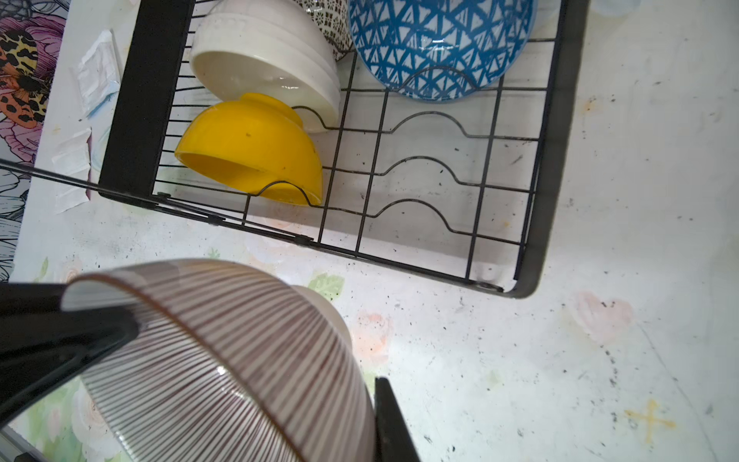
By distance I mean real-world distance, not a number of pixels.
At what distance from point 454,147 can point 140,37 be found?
353mm

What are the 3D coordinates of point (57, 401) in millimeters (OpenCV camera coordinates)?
(-445, 212, 376)

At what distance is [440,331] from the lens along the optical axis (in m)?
0.22

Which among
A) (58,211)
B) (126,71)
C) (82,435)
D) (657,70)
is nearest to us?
(657,70)

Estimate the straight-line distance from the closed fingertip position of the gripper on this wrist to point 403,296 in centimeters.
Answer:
14.1

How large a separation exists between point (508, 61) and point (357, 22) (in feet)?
0.35

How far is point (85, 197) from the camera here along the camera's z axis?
1.291 ft

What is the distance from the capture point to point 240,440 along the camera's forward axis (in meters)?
0.12

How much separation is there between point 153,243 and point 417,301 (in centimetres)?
34.5

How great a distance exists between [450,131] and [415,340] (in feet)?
0.57

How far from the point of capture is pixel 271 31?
0.536 feet

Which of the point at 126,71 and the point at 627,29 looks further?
the point at 126,71

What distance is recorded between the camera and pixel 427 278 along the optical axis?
8.84 inches

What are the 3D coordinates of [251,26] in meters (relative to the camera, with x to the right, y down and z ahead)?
(-0.068, -0.127, 0.161)

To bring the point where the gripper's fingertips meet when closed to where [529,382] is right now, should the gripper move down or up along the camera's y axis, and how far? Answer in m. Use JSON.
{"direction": "down", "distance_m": 0.046}

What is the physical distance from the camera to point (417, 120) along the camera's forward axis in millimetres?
238

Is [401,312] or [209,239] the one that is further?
[209,239]

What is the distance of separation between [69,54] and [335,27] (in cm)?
53.1

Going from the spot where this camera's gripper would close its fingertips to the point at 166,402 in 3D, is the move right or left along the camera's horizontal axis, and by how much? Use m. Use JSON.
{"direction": "left", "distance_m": 0.081}

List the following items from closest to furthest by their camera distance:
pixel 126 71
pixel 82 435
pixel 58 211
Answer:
pixel 126 71, pixel 82 435, pixel 58 211

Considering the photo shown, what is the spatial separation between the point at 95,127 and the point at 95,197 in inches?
4.26

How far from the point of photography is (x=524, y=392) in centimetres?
19.5

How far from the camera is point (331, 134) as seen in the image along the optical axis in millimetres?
263

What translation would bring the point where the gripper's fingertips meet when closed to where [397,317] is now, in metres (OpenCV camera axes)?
(0.033, 0.010, 0.136)

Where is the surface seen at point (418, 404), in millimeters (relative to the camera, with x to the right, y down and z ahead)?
(48, 126, 218)

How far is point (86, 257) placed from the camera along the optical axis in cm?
38.3
